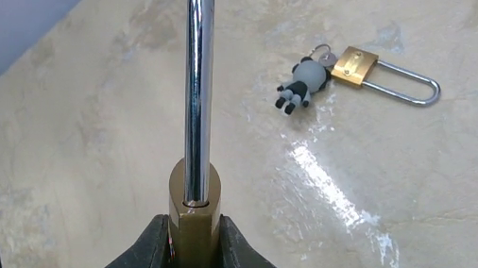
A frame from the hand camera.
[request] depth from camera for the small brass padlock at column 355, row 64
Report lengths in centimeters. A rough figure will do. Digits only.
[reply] 30
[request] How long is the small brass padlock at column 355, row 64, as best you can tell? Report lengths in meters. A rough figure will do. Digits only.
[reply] 0.08
